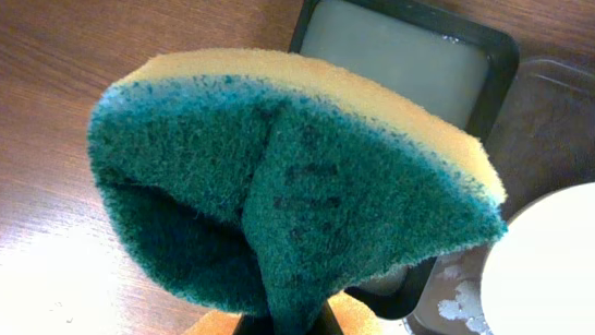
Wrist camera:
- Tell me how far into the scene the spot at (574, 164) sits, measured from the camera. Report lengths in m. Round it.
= 0.35
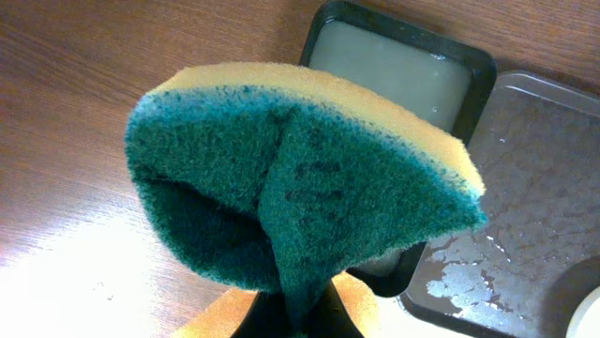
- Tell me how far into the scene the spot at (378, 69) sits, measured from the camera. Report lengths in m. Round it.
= 0.33
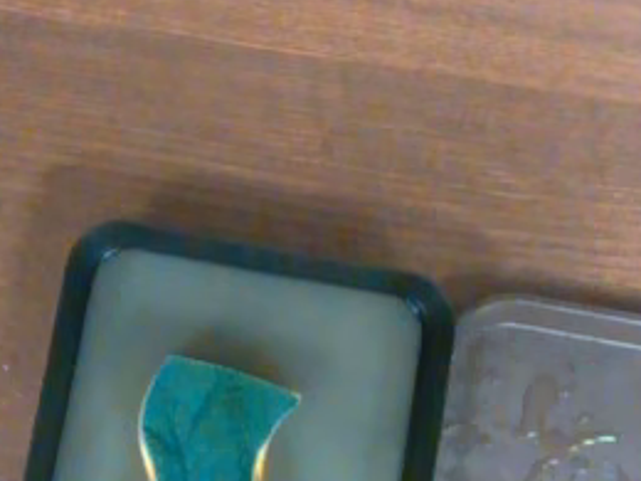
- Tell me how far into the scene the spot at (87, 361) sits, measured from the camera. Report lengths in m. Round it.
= 0.40
